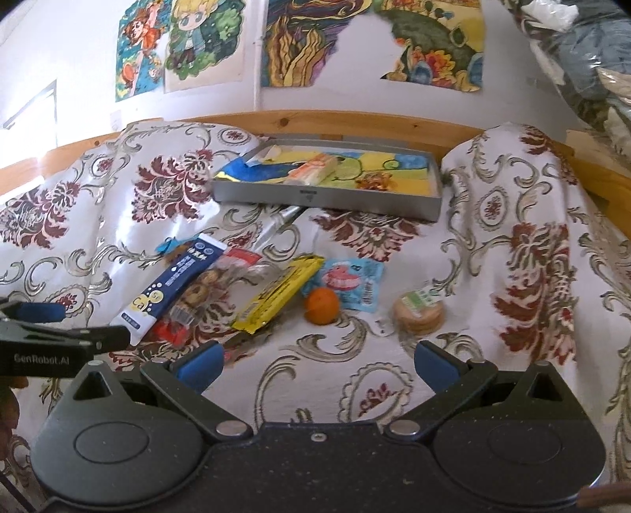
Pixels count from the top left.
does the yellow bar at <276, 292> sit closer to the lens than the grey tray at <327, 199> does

yes

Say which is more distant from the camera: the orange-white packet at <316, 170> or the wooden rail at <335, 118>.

the wooden rail

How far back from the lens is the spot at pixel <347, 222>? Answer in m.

0.383 m

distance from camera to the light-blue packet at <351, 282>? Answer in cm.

32.2 cm

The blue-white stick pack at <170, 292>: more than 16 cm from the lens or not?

yes

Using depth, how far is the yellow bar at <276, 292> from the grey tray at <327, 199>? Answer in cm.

17.1 cm

